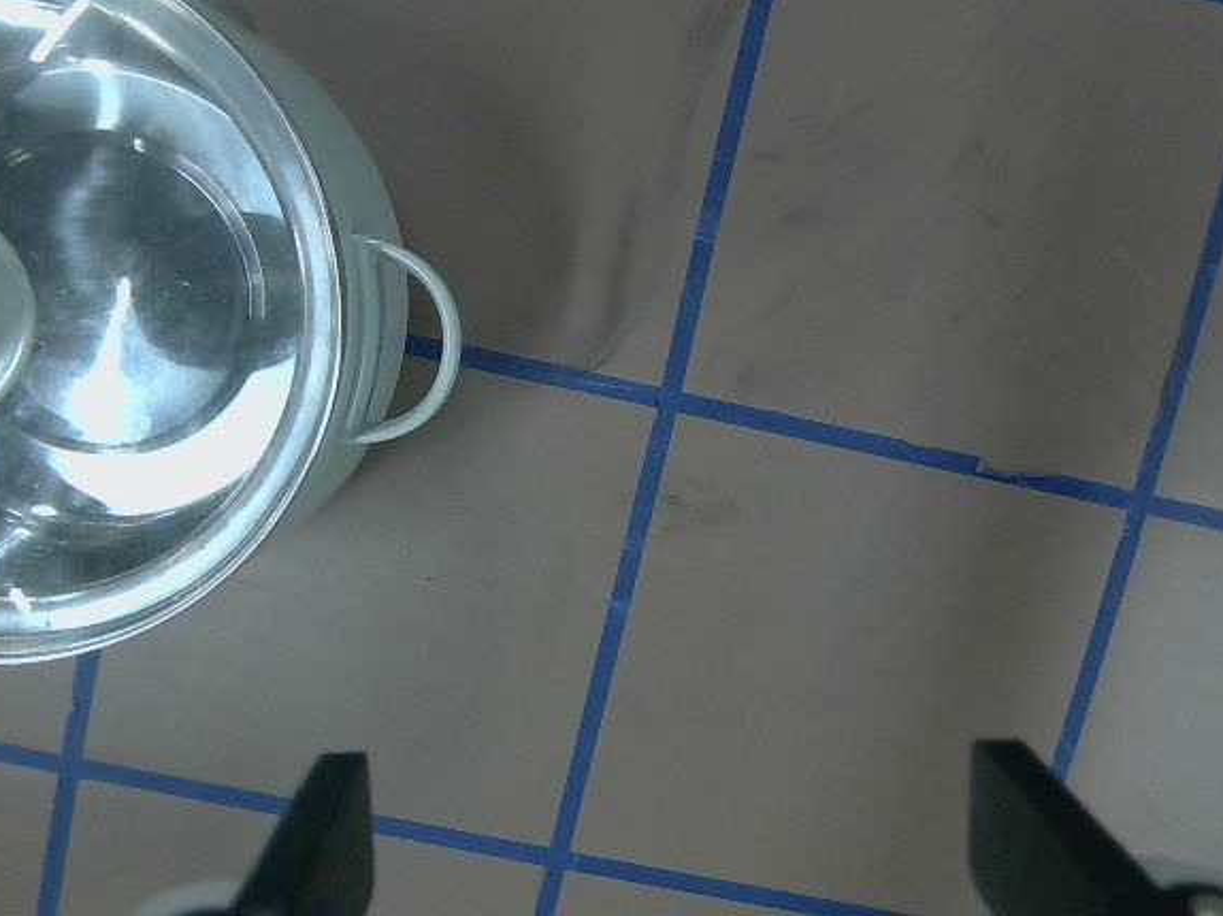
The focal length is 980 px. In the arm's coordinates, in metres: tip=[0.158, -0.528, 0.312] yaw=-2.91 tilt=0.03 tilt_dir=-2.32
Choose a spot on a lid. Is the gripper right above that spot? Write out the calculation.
Lid: pixel (118, 341)
Spot straight below the gripper: (598, 479)
Gap right in the picture ~ -0.187 m
Gap up in the picture ~ 0.069 m
Picture right, in the arm's axes = (cos(yaw), sin(yaw)) = (cos(-2.91), sin(-2.91)) = (-0.973, -0.230)
Picture up, in the arm's axes = (-sin(yaw), cos(yaw)) = (0.230, -0.973)
Move = gap right * picture right + gap up * picture up = -0.187 * (-0.973, -0.230) + 0.069 * (0.230, -0.973) = (0.198, -0.024) m
Goal = tip + move = (0.158, -0.528) + (0.198, -0.024) = (0.356, -0.552) m
Distance to move = sqrt(0.198**2 + (-0.024)**2) = 0.199 m
Lined up (within 0.02 m)? 0.199 >= 0.02, so no
